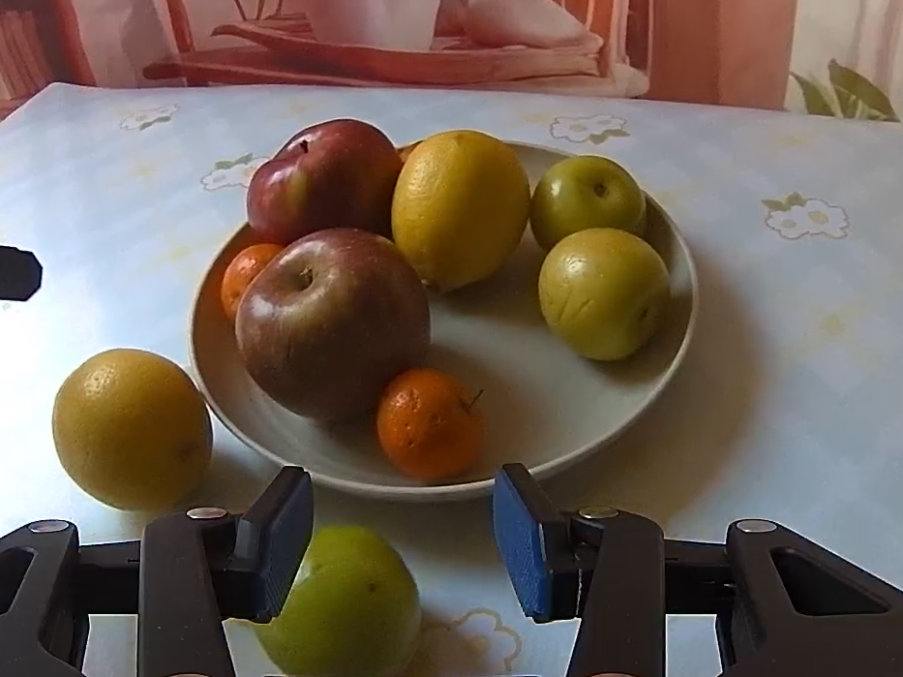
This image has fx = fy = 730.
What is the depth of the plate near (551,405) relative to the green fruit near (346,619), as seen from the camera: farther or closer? Farther
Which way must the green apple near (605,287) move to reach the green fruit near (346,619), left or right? Left
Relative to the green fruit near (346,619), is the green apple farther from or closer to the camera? Farther
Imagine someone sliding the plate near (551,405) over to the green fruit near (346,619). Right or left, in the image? Left
